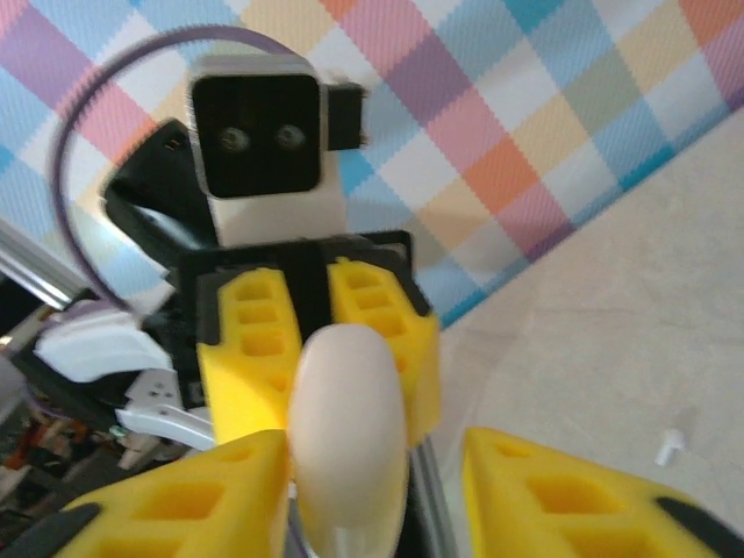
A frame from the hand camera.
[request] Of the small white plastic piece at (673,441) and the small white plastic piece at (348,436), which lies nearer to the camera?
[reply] small white plastic piece at (348,436)
